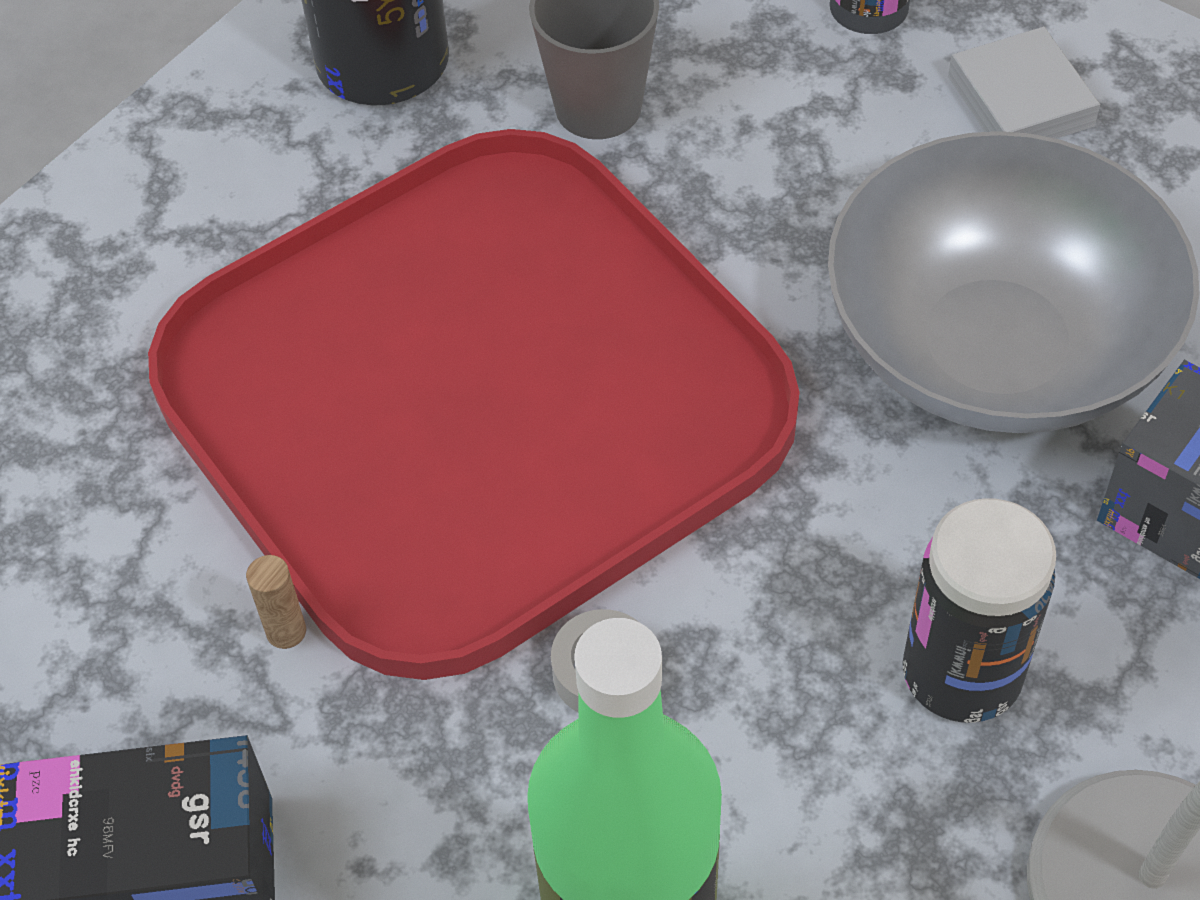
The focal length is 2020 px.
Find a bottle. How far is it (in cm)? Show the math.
Position in the image: (624, 784)
Edge pixels: (538, 759), (711, 759)
Size in pixels = 711 - 538 = 173 px
Physical size ≈ 6.7 cm
Distance = focal length * physical size / size in pixels = 2020 * 6.7 / 173 = 78.2 cm
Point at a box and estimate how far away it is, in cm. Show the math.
Position in the image: (1024, 86)
Edge pixels: (968, 107), (1077, 74)
Size in pixels = sqrt((1077 - 968)^2 + (107 - 74)^2) = 114 px
Physical size ≈ 6.8 cm
Distance = focal length * physical size / size in pixels = 2020 * 6.8 / 114 = 120.5 cm
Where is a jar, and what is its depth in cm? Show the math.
Position in the image: (979, 609)
Edge pixels: (916, 591), (1040, 629)
Size in pixels = sqrt((1040 - 916)^2 + (629 - 591)^2) = 130 px
Physical size ≈ 5.9 cm
Distance = focal length * physical size / size in pixels = 2020 * 5.9 / 130 = 91.7 cm
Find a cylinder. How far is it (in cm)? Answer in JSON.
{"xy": [276, 601], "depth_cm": 99.9}
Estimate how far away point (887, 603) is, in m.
1.044
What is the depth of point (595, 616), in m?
1.023
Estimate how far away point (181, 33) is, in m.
2.177
